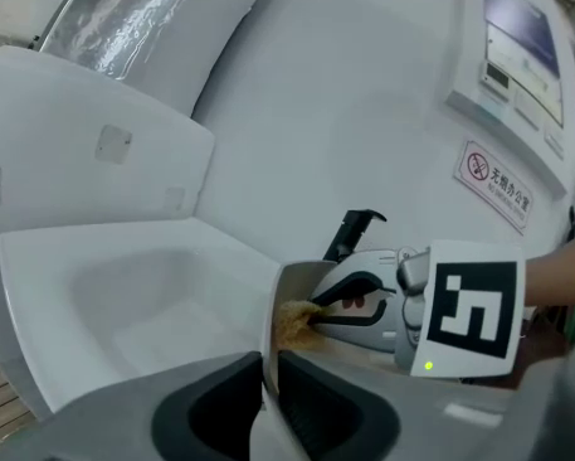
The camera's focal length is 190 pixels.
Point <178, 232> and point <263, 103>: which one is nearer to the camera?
Going with point <178, 232>.

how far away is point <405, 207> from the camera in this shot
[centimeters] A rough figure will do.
Roughly 38cm from the viewpoint.

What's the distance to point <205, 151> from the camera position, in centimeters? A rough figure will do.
I'd estimate 45cm.

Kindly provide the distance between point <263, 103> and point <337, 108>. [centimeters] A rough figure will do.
My estimate is 18cm.

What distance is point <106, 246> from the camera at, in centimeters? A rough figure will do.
Looks like 20cm.

